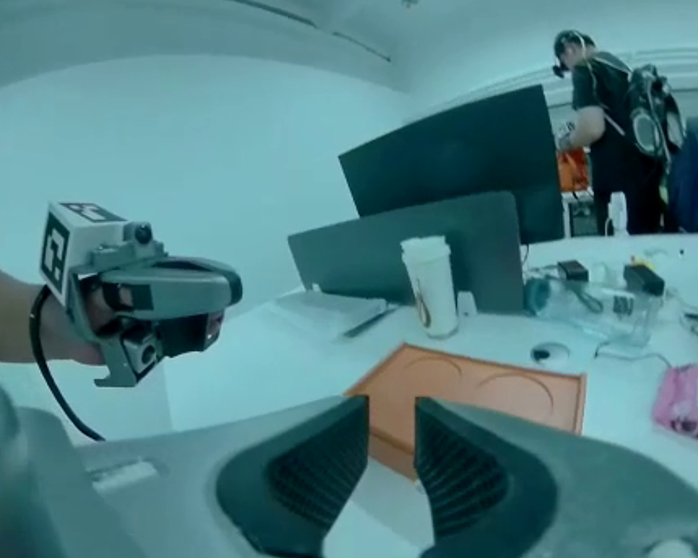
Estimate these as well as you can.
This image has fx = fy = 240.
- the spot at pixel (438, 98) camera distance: 2.68 metres
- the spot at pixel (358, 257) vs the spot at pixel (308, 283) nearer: the spot at pixel (358, 257)
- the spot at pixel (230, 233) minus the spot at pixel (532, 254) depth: 0.92 metres
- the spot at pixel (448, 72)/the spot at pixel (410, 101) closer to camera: the spot at pixel (448, 72)
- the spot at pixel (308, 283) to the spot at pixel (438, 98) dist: 3.25 metres
